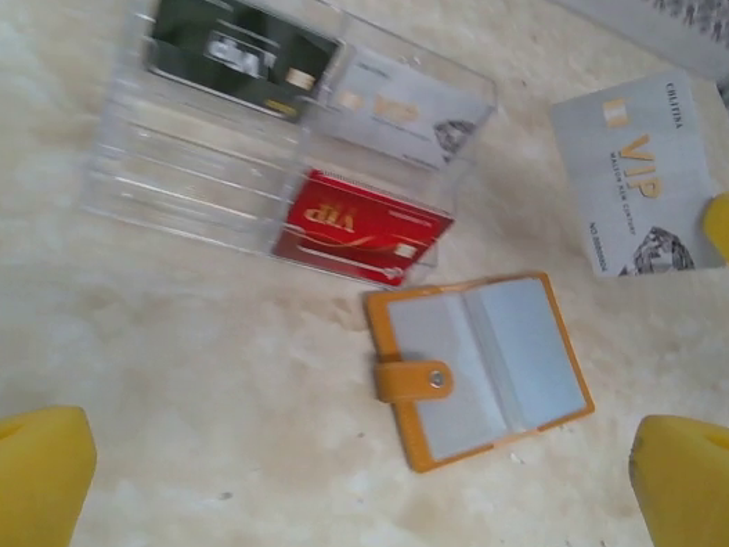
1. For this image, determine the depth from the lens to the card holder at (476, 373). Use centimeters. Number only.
33.4
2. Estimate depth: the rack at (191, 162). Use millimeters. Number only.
317
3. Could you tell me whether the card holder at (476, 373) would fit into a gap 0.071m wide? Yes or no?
no
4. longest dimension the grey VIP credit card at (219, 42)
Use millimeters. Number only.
84
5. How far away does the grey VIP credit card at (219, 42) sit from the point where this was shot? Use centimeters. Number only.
26.5
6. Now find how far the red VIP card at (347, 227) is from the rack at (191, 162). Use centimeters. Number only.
10.0
